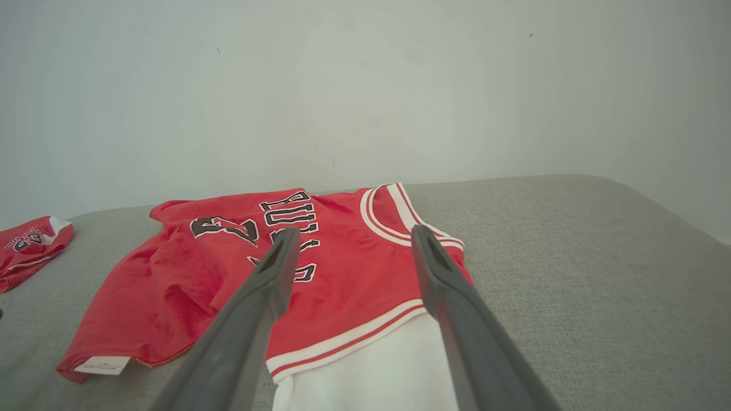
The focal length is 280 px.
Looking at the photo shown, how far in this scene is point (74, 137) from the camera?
64.9 centimetres

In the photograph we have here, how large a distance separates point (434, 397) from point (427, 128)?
50.4 centimetres

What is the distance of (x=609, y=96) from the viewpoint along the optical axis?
0.502 m

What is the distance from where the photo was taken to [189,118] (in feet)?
1.973

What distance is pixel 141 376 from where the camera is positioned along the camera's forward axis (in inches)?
8.31

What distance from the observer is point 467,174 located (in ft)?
1.979

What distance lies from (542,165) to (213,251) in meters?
0.620

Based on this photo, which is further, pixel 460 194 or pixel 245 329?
pixel 460 194

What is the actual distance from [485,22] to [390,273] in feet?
1.593

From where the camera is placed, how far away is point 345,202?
357 mm

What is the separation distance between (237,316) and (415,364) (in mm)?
155

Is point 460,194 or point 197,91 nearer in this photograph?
point 460,194

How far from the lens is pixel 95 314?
0.792 feet

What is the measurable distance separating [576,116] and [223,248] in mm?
645

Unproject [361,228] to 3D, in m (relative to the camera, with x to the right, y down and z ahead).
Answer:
(-0.007, 0.001, 0.317)

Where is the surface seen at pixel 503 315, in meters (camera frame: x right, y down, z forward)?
(0.107, 0.069, 0.219)

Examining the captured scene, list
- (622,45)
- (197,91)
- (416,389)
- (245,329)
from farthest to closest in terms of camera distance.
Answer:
(197,91) > (622,45) > (416,389) > (245,329)

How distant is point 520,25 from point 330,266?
52.5 cm

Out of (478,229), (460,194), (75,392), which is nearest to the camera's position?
(75,392)

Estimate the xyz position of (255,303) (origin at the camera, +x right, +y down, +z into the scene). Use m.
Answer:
(-0.031, 0.021, 0.076)

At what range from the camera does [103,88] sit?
1.918 ft

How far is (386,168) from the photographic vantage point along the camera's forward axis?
615 millimetres

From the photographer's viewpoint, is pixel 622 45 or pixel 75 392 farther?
pixel 622 45
